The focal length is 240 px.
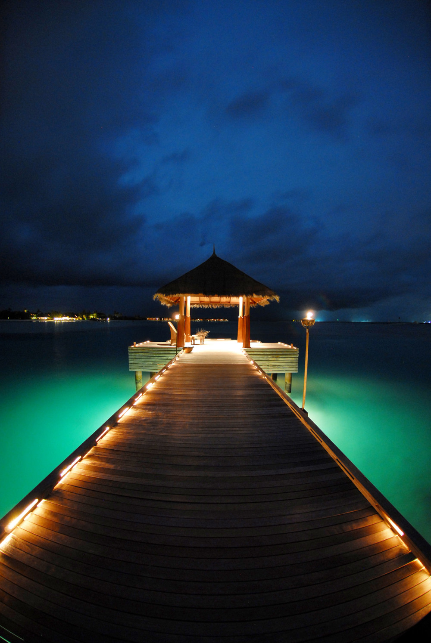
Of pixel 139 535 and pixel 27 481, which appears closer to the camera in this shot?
pixel 139 535

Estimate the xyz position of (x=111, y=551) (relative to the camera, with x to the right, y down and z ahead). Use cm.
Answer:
(-72, 158, 167)

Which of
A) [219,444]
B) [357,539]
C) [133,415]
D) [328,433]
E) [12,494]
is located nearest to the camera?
[357,539]

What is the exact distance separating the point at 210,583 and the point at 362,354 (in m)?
27.0

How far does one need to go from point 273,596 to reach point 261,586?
0.08 m

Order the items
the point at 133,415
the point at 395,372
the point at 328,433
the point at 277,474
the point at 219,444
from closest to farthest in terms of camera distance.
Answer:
the point at 277,474, the point at 219,444, the point at 133,415, the point at 328,433, the point at 395,372

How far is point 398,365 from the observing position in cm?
1888

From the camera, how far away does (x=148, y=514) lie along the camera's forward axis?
76.9 inches

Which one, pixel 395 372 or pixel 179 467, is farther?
pixel 395 372

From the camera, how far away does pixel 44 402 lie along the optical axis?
1052cm

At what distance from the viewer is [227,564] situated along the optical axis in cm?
159

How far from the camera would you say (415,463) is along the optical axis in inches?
247

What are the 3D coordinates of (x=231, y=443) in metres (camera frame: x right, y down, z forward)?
(0.19, 1.49, 2.96)

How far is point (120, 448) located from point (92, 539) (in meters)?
1.07

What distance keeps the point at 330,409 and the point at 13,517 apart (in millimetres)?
10320

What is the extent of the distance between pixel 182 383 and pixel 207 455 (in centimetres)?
251

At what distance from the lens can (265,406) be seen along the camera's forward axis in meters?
4.05

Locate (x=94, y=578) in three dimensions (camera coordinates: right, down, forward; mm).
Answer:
(-753, 1598, 1511)

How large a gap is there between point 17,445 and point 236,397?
6996 millimetres

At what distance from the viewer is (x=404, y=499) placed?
5.09 meters

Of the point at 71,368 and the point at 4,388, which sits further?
the point at 71,368

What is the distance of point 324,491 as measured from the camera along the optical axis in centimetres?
219

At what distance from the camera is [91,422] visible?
8.72 metres
